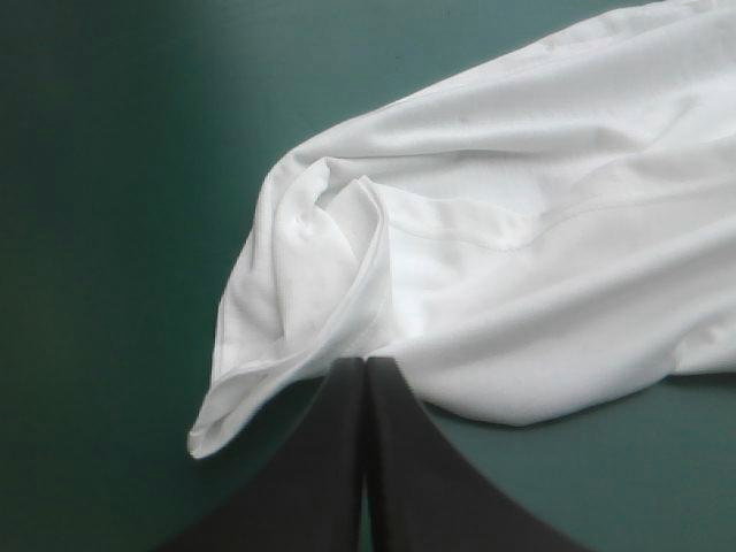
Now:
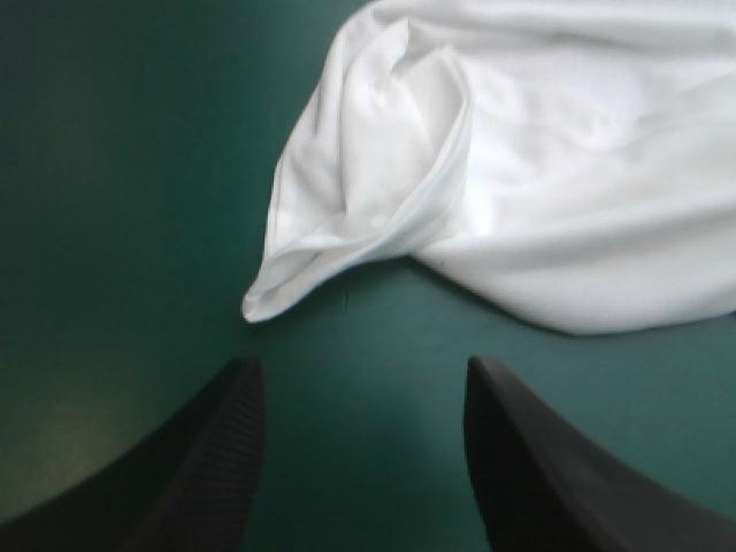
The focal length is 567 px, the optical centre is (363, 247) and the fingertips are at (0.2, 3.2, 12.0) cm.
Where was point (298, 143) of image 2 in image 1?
[237, 279]
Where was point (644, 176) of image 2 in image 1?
[551, 264]
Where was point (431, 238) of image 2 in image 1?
[365, 349]
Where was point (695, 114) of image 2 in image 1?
[584, 203]
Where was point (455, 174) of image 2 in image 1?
[380, 284]
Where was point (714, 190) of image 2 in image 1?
[613, 266]
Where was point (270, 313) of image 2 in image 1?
[216, 446]
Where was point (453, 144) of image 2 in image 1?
[373, 255]
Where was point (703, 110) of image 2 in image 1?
[590, 200]
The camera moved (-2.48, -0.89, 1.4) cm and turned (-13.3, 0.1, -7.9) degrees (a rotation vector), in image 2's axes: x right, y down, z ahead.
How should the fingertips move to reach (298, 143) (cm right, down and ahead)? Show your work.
In image 1: (237, 279)
Lens distortion: small
Without the rotation = (237, 279) rotated by (13.3, -0.1, 7.9) degrees = (240, 129)
Shift in x = 240 - 298 = -58 px
Pixels from centre = 240 - 363 = -123 px
Depth = (focal length * move right - pixels from centre * move ahead) / shift = (567 * (-2.48) - (-123) * 1.4) / (-58) = (-1406.16 - (-172.2)) / (-58) = -1233.96 / (-58) = 21.3 cm
Right of the camera = (x - centre x) * depth / focal length = (298 - 363) * 21.3 / 567 = -2.4 cm
Down from the camera = (y - centre y) * depth / focal length = (143 - 247) * 21.3 / 567 = -3.9 cm
Offset = (right, down, depth) - fingertips = (-2.4, -3.9, 21.3) - (0.2, 3.2, 12.0) = (-2.6, -7.1, 9.3) cm
Between the fingers? no
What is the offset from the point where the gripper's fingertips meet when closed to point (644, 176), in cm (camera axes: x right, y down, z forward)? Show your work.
In image 1: (551, 264)
Lens distortion: small
Without the rotation = (551, 264) rotated by (13.3, -0.1, 7.9) degrees = (558, 158)
Shift in x = 558 - 644 = -86 px
Pixels from centre = 558 - 363 = 195 px
Depth = (focal length * move right - pixels from centre * move ahead) / shift = (567 * (-2.48) - 195 * 1.4) / (-86) = (-1406.16 - 273) / (-86) = -1679.16 / (-86) = 19.5 cm
Right of the camera = (x - centre x) * depth / focal length = (644 - 363) * 19.5 / 567 = 9.7 cm
Down from the camera = (y - centre y) * depth / focal length = (176 - 247) * 19.5 / 567 = -2.4 cm
Offset = (right, down, depth) - fingertips = (9.7, -2.4, 19.5) - (0.2, 3.2, 12.0) = (9.5, -5.6, 7.5) cm
Between the fingers? no
